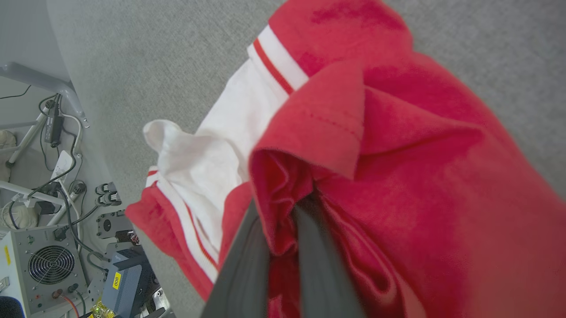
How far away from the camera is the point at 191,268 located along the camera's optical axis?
0.404ft

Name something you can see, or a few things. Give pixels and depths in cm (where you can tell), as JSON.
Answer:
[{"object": "round fan grille", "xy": [44, 265], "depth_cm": 48.0}, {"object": "T-shirt", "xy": [419, 155]}]

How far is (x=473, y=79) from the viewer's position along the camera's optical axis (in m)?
0.09

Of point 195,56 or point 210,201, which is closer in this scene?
point 210,201

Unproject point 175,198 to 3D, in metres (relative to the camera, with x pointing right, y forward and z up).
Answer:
(-0.065, 0.131, -0.026)

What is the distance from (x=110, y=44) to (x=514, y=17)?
0.901 ft

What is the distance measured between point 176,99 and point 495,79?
0.17m

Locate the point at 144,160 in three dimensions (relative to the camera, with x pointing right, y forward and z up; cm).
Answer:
(-10.2, 15.9, -0.3)

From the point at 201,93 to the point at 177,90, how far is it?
22 mm

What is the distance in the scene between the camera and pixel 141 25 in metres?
0.17

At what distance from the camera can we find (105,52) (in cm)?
18.7

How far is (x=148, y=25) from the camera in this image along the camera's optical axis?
0.545 ft

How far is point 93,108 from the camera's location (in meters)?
0.19

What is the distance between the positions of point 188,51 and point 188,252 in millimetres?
130

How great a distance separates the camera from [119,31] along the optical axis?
0.18 metres

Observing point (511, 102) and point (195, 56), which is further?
point (195, 56)

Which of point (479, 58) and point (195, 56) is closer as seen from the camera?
point (479, 58)

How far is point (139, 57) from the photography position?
0.546ft
